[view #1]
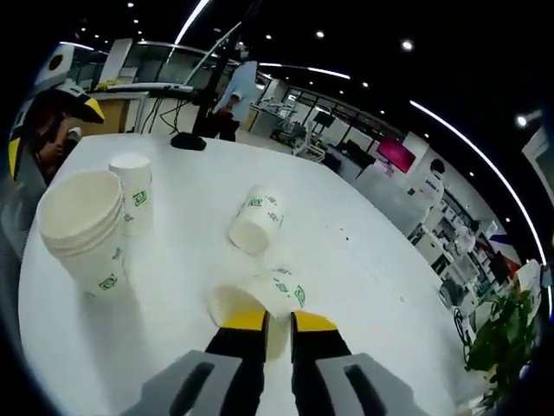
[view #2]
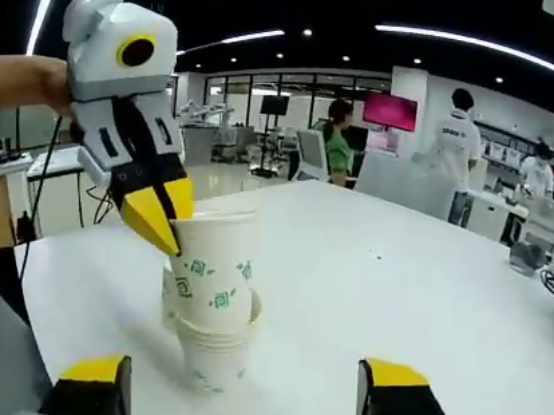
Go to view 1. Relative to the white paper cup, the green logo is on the left in the image.
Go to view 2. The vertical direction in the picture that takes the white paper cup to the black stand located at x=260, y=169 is up.
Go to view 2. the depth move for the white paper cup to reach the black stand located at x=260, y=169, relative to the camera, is farther
